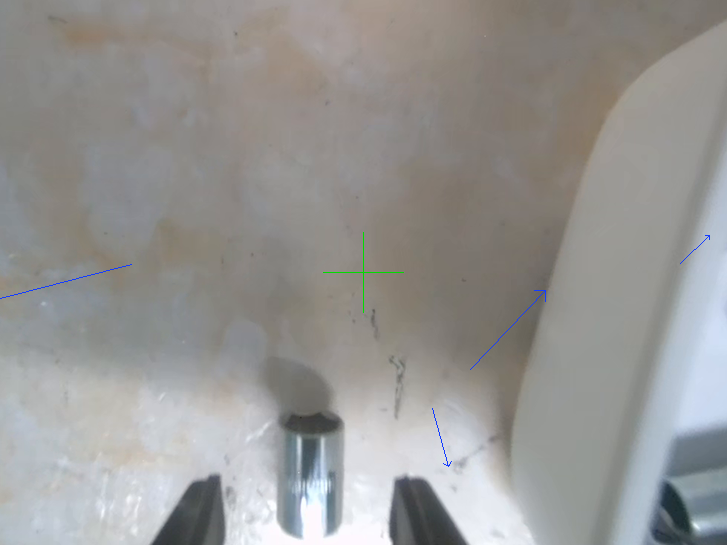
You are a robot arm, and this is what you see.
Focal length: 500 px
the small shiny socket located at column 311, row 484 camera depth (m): 0.126
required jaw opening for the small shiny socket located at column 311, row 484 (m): 0.016
